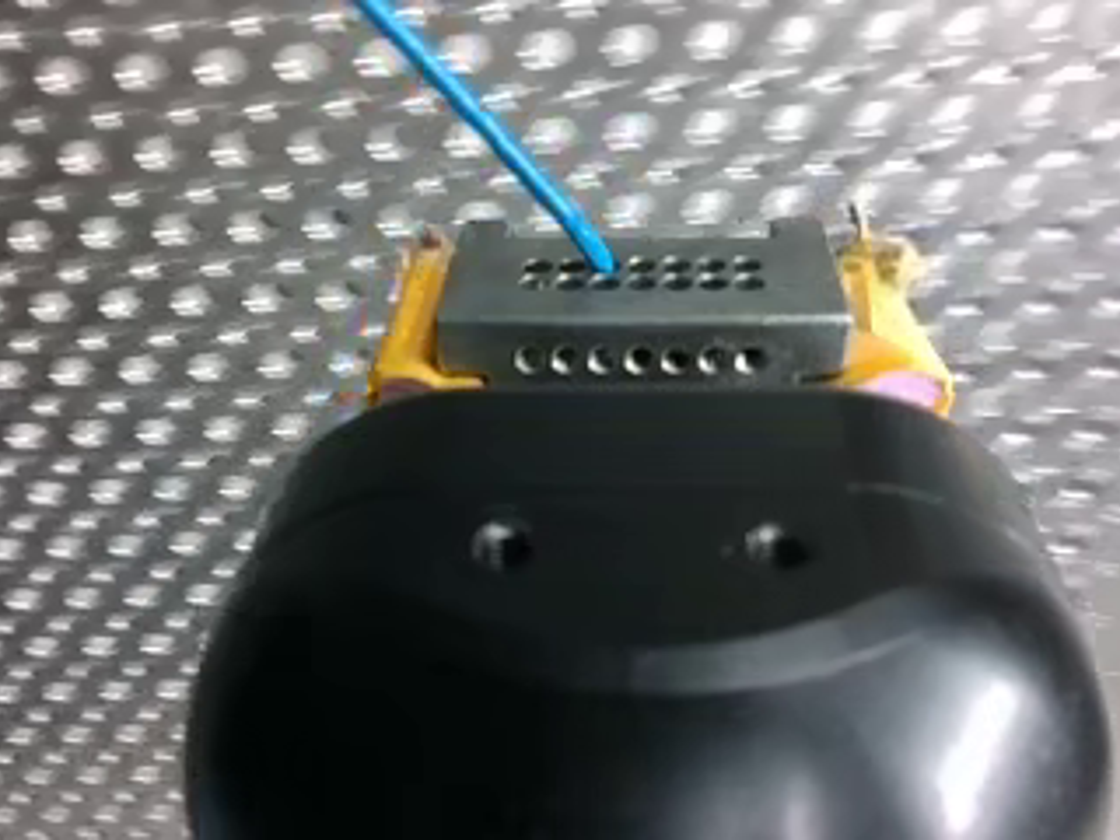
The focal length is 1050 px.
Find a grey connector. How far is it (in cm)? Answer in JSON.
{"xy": [642, 313], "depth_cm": 12.1}
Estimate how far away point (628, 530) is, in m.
0.079
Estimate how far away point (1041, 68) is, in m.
0.254
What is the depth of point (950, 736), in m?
0.071
